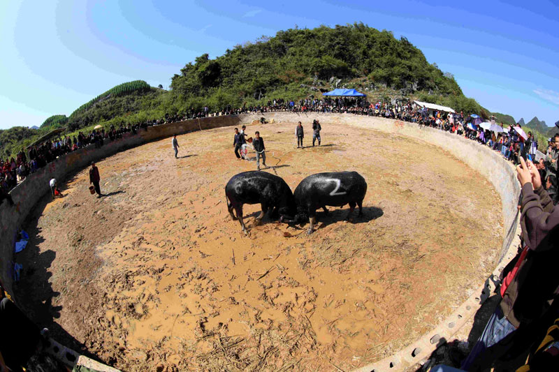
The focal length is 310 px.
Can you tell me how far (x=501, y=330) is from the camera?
3156 millimetres

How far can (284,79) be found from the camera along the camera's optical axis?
130 feet

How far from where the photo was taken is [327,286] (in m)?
7.12

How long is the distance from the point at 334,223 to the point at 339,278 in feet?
8.03

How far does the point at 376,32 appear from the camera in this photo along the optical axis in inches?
1895

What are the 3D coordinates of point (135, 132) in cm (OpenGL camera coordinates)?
(-1034, 383, -2262)

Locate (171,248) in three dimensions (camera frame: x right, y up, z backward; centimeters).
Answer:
(-301, -175, -874)

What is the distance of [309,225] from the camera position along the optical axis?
9.52 metres

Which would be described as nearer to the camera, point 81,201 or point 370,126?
point 81,201

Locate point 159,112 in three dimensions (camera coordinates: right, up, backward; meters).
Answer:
(-13.30, 8.22, -34.84)

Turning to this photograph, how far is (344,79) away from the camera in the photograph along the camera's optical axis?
39656mm

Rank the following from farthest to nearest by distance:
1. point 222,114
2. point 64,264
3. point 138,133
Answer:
point 222,114 → point 138,133 → point 64,264

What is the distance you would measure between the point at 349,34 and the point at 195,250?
46398 mm

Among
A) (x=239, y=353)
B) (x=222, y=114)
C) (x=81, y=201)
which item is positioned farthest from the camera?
(x=222, y=114)

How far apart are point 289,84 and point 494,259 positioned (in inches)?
1342

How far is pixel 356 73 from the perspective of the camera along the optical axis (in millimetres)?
41062

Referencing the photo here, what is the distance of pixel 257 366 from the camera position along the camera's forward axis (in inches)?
215

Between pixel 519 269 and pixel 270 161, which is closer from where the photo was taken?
pixel 519 269

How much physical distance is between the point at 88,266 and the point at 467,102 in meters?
34.5

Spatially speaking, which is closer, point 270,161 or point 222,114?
point 270,161

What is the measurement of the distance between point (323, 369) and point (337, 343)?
0.59 meters

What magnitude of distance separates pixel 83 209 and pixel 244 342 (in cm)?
932

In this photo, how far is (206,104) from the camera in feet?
113
